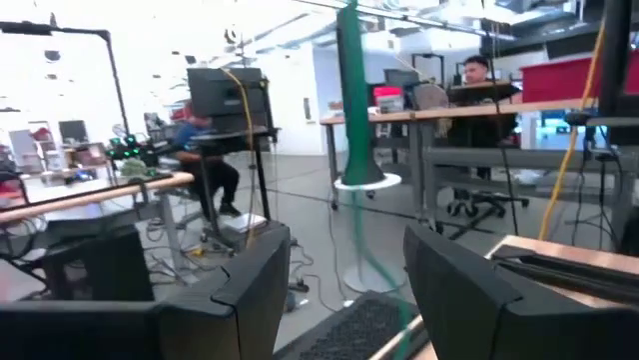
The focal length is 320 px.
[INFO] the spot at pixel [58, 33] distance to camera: 213 centimeters
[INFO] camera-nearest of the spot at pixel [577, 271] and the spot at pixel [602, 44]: The spot at pixel [577, 271]
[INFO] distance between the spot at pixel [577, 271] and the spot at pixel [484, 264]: 63 centimeters
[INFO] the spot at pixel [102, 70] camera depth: 255 centimeters
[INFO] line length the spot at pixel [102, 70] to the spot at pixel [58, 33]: 43 centimeters
